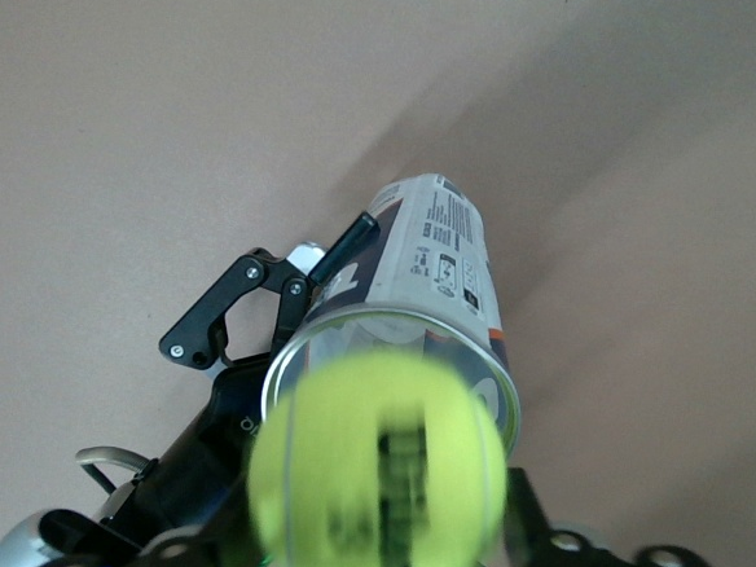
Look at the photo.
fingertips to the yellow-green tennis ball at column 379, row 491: 5.8 centimeters
